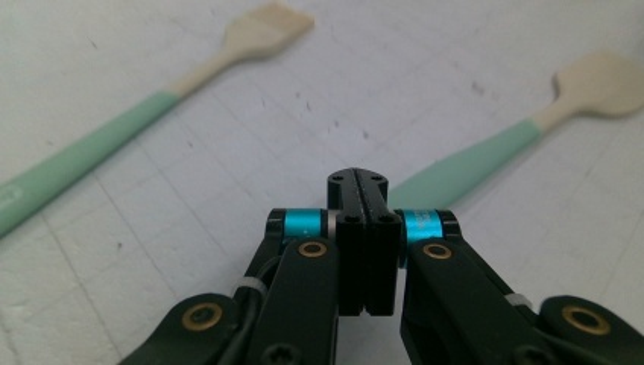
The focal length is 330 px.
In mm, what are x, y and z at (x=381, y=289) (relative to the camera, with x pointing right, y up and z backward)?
(13, -24, -74)

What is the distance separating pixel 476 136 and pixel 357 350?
110 mm

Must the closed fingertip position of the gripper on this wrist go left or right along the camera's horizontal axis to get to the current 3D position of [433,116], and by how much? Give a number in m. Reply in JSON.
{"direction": "right", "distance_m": 0.044}

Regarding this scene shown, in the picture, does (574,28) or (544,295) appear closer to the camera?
(544,295)

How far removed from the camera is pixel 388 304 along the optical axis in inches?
2.95

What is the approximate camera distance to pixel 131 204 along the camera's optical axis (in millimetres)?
120

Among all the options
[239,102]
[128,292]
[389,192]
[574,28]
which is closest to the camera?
[128,292]

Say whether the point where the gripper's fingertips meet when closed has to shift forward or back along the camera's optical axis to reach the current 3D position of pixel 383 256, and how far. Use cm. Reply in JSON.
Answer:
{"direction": "back", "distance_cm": 4.1}

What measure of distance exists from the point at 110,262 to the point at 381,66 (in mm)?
152

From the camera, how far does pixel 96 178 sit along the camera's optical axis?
125 mm

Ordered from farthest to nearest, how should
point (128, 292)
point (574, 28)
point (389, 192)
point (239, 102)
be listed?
point (574, 28), point (239, 102), point (389, 192), point (128, 292)

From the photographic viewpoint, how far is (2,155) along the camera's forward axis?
0.127m

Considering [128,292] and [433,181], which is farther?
[433,181]

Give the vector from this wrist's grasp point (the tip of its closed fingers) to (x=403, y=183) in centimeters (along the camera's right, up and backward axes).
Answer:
(2.2, 0.7, -1.5)

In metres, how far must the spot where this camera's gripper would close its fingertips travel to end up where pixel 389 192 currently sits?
0.019

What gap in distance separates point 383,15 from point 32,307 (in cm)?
21.9

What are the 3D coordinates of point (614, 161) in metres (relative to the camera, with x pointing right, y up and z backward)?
(0.136, 0.009, -0.152)

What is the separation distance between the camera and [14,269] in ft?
0.341

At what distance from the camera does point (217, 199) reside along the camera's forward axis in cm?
12.4

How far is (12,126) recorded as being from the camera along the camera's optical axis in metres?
0.135

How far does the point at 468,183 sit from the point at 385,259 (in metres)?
0.082

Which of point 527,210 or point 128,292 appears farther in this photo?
point 527,210

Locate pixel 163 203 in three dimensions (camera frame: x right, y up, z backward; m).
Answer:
(-0.059, -0.008, -0.121)

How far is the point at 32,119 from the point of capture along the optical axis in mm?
138

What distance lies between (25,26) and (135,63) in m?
0.067

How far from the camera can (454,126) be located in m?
0.156
